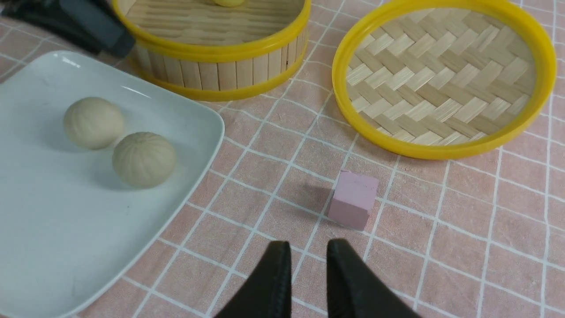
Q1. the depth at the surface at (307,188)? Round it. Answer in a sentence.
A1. Its depth is about 38 centimeters.

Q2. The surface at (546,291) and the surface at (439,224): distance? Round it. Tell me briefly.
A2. roughly 10 centimeters

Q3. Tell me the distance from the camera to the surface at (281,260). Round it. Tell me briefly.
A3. 10 centimeters.

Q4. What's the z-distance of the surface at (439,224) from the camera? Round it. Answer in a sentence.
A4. I'd say 37 centimeters.

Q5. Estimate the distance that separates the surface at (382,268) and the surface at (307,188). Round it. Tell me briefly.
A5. About 10 centimeters.

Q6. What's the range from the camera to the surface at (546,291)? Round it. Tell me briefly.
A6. Somewhere near 33 centimeters.

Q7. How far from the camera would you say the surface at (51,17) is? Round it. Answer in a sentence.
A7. It's 30 centimeters away.

